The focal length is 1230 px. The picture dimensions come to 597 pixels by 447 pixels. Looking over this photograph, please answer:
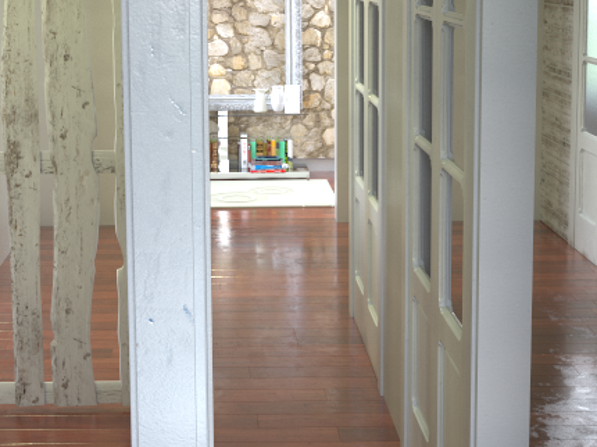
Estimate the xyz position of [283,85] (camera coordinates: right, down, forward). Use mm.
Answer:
(-123, -1163, 10325)

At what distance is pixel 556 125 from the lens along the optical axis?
811cm

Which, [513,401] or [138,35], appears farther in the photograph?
[513,401]

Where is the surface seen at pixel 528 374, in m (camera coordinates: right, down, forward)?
(0.59, 0.39, 3.30)

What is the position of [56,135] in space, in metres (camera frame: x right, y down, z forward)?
(-0.95, -0.34, 4.75)

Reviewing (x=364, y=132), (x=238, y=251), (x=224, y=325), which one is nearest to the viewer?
(x=364, y=132)

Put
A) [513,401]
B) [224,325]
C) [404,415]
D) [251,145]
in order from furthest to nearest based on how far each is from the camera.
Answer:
[251,145], [224,325], [404,415], [513,401]

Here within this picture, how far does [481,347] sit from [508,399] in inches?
6.2

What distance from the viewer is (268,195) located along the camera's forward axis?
9456mm

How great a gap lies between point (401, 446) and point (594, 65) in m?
3.43

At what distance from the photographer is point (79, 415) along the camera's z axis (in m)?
4.93

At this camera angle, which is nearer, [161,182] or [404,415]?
[161,182]

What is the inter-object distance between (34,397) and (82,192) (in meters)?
0.87

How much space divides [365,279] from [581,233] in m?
2.37

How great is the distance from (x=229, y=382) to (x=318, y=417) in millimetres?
537

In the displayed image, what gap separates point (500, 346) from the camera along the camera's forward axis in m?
3.28

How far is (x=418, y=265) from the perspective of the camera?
431 cm

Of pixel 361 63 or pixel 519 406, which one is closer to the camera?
pixel 519 406

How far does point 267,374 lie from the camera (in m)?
5.45

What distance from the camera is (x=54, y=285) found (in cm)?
489

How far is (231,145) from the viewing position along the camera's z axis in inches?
409

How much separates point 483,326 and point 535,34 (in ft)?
2.51

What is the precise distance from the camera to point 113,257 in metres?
7.51
